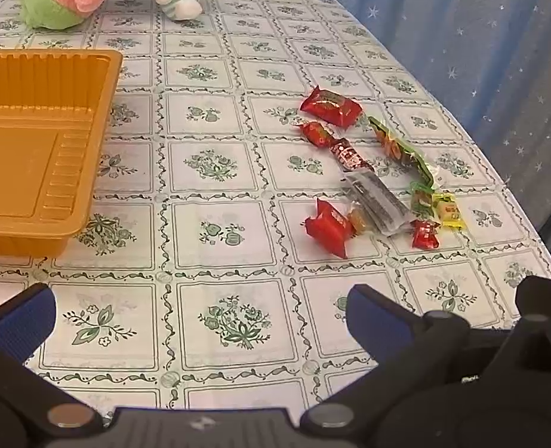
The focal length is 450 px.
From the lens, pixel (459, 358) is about 88 mm away.
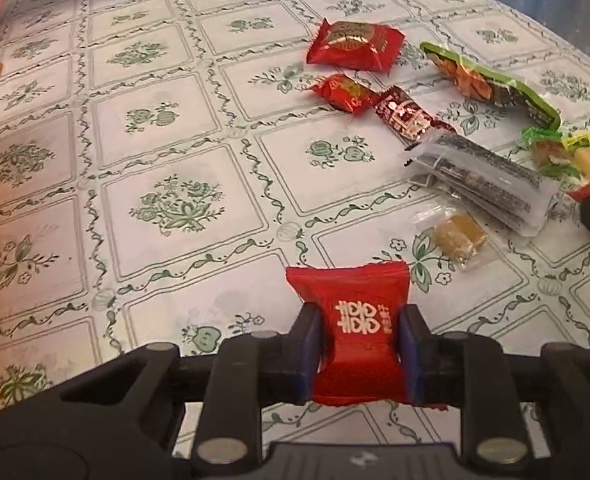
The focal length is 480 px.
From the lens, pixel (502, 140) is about 285 mm away.
